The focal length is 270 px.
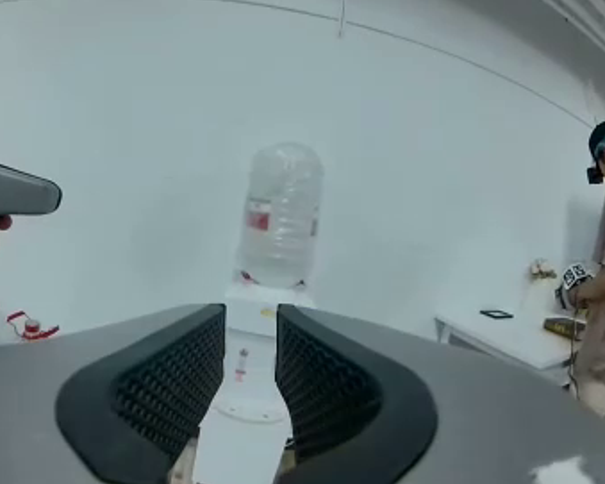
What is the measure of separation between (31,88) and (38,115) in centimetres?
17.8

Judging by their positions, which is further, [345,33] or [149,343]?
[345,33]

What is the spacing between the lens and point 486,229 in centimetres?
135.6

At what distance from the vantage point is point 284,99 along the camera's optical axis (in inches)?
41.67

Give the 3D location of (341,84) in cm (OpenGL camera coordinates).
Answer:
(20.5, 70.2, -110.9)

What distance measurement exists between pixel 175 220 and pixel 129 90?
2.085 feet

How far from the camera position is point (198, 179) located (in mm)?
1019

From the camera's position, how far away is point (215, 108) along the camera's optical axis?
997 millimetres

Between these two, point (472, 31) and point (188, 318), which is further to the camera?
point (472, 31)

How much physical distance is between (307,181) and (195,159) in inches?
19.61

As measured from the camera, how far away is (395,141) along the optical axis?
1192 millimetres

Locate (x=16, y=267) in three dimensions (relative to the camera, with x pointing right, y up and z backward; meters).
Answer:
(-1.308, -0.208, -0.868)

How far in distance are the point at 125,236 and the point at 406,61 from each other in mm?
1577

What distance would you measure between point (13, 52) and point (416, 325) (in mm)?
2555

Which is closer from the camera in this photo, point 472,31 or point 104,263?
point 104,263

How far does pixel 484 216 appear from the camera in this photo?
1.347 meters

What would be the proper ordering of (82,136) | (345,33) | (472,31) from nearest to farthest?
(82,136) → (345,33) → (472,31)

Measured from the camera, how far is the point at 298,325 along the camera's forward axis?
10.7 centimetres

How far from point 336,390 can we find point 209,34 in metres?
1.371

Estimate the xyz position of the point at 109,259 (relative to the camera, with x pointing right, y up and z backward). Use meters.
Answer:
(-0.796, -0.111, -0.974)

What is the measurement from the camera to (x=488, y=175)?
52.54 inches

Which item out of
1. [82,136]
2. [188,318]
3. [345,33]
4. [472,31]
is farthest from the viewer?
[472,31]

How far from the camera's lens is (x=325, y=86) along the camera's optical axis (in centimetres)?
109.3
